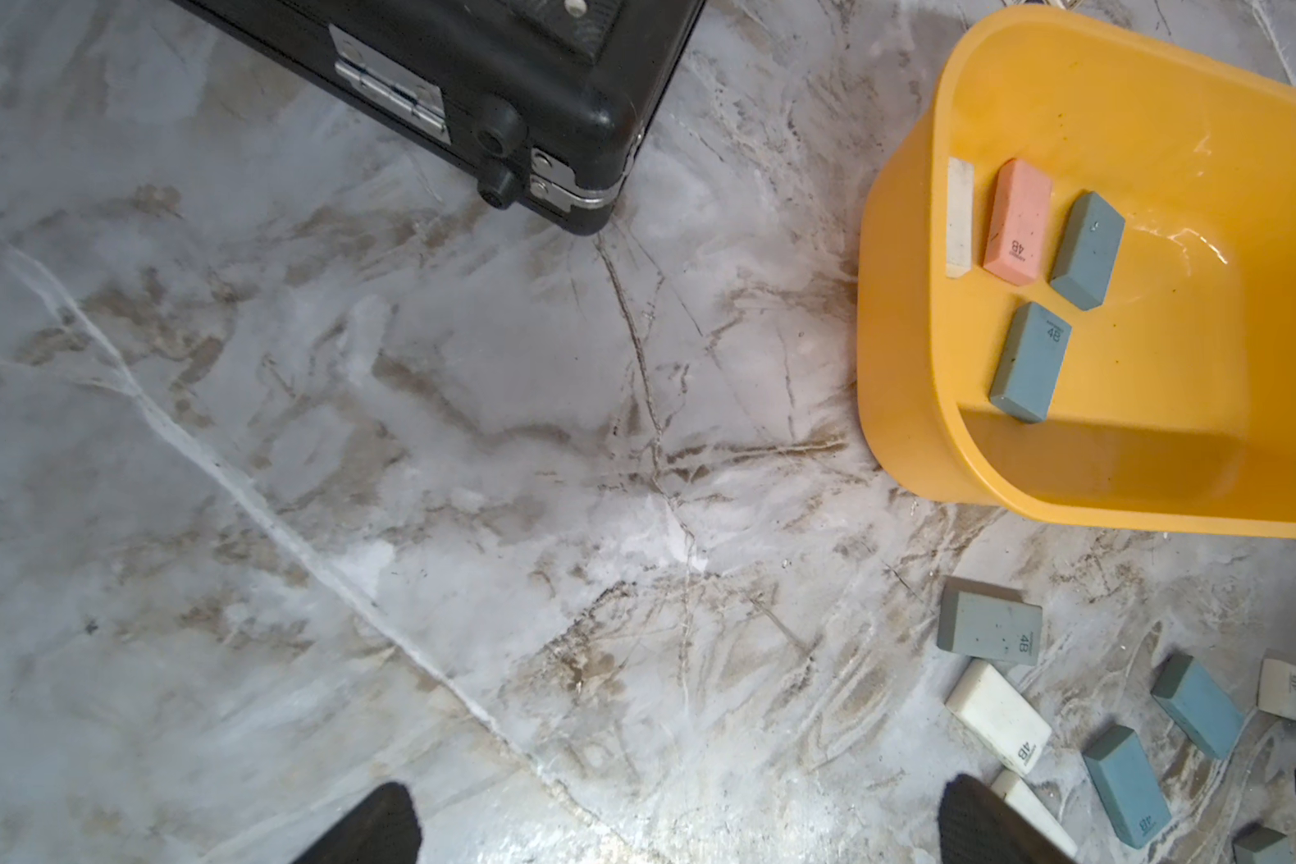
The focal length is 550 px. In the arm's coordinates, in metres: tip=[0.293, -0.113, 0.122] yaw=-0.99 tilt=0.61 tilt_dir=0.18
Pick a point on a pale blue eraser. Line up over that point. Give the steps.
Pale blue eraser: pixel (1040, 332)
Where the gripper would land: (598, 667)
Offset right in the picture: about 0.188 m
Offset up in the picture: about 0.129 m
Picture right, in the arm's axes = (cos(yaw), sin(yaw)) = (cos(-0.99), sin(-0.99)) = (0.549, -0.836)
Picture up, in the arm's axes = (-sin(yaw), cos(yaw)) = (0.836, 0.549)
Move = offset right * picture right + offset up * picture up = 0.188 * (0.549, -0.836) + 0.129 * (0.836, 0.549) = (0.211, -0.086) m
New position = tip + move = (0.293, -0.113) + (0.211, -0.086) = (0.504, -0.199) m
Length of the move = sqrt(0.211^2 + (-0.086)^2) = 0.228 m
Lined up already (within 0.02 m)? 0.228 >= 0.02, so no
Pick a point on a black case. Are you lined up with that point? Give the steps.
Black case: pixel (520, 75)
Where the gripper would land: (598, 667)
Offset right in the picture: about -0.031 m
Offset up in the picture: about 0.159 m
Picture right, in the arm's axes = (cos(yaw), sin(yaw)) = (cos(-0.99), sin(-0.99)) = (0.549, -0.836)
Picture up, in the arm's axes = (-sin(yaw), cos(yaw)) = (0.836, 0.549)
Move = offset right * picture right + offset up * picture up = -0.031 * (0.549, -0.836) + 0.159 * (0.836, 0.549) = (0.116, 0.113) m
New position = tip + move = (0.293, -0.113) + (0.116, 0.113) = (0.409, 0.000) m
Length of the move = sqrt(0.116^2 + 0.113^2) = 0.162 m
Lined up (within 0.02 m)? 0.162 >= 0.02, so no
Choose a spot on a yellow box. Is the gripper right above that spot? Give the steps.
Yellow box: pixel (1242, 414)
Where the gripper would land: (598, 667)
Offset right in the picture: about 0.318 m
Offset up in the picture: about 0.104 m
Picture right, in the arm's axes = (cos(yaw), sin(yaw)) = (cos(-0.99), sin(-0.99)) = (0.549, -0.836)
Picture up, in the arm's axes = (-sin(yaw), cos(yaw)) = (0.836, 0.549)
Move = offset right * picture right + offset up * picture up = 0.318 * (0.549, -0.836) + 0.104 * (0.836, 0.549) = (0.262, -0.209) m
New position = tip + move = (0.293, -0.113) + (0.262, -0.209) = (0.555, -0.322) m
Length of the move = sqrt(0.262^2 + (-0.209)^2) = 0.335 m
Lined up (within 0.02 m)? 0.335 >= 0.02, so no
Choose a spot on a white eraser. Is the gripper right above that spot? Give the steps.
White eraser: pixel (985, 701)
Where the gripper would land: (598, 667)
Offset right in the picture: about 0.160 m
Offset up in the picture: about -0.019 m
Picture right, in the arm's axes = (cos(yaw), sin(yaw)) = (cos(-0.99), sin(-0.99)) = (0.549, -0.836)
Picture up, in the arm's axes = (-sin(yaw), cos(yaw)) = (0.836, 0.549)
Move = offset right * picture right + offset up * picture up = 0.160 * (0.549, -0.836) + (-0.019) * (0.836, 0.549) = (0.072, -0.144) m
New position = tip + move = (0.293, -0.113) + (0.072, -0.144) = (0.365, -0.257) m
Length of the move = sqrt(0.072^2 + (-0.144)^2) = 0.161 m
Lined up (within 0.02 m)? 0.161 >= 0.02, so no
